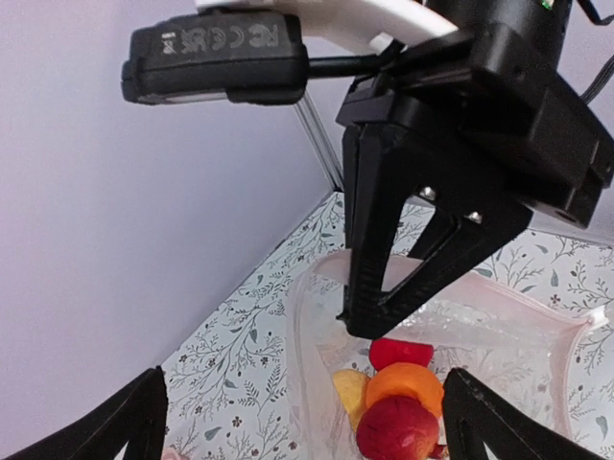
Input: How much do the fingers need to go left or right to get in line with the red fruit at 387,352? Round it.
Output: Just about 9 cm right.
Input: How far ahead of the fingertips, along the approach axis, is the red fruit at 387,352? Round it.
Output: Around 18 cm to go.
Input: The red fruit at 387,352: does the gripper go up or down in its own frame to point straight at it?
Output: Move the gripper down.
